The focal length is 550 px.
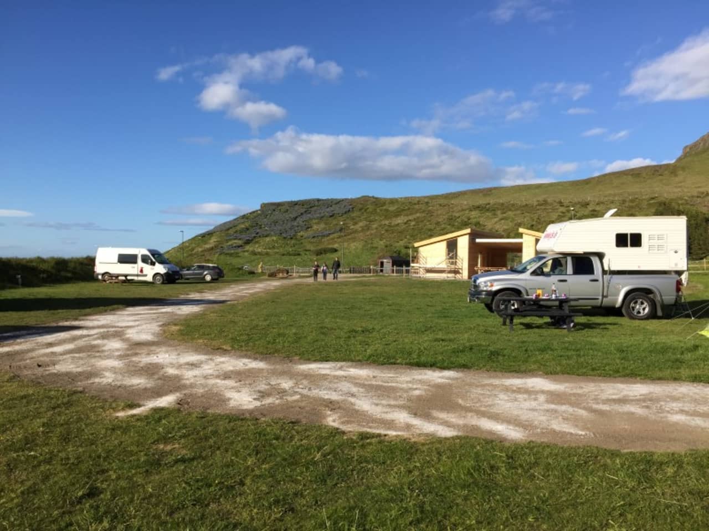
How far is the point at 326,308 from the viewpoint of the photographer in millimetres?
17281

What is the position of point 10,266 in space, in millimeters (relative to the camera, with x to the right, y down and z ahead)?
(-19867, 80, 31703)

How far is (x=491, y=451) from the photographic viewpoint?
14.8ft

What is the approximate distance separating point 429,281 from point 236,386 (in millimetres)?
30863

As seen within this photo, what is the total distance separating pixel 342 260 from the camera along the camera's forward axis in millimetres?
63031

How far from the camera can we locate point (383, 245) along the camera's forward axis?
6800cm

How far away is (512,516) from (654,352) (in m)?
6.79

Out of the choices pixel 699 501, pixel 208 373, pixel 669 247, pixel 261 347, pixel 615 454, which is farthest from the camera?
pixel 669 247

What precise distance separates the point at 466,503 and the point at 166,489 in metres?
2.06

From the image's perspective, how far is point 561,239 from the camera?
51.8 feet

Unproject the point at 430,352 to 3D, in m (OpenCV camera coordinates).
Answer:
(1.25, 1.42, 9.02)

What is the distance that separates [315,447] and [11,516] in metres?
2.20

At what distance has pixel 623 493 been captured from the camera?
3686mm

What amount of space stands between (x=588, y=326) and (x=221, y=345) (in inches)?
333

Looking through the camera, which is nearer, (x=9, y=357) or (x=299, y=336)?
(x=9, y=357)

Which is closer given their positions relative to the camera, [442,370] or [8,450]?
[8,450]

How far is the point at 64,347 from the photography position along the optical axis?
32.6 ft

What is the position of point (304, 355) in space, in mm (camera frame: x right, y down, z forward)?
(-820, 1482, 8977)

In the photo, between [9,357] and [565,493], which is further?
[9,357]

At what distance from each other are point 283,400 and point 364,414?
1087mm

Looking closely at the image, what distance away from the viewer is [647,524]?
10.8 ft

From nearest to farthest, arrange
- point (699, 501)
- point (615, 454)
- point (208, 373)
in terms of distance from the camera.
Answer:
1. point (699, 501)
2. point (615, 454)
3. point (208, 373)

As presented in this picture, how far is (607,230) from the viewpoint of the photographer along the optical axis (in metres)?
15.5
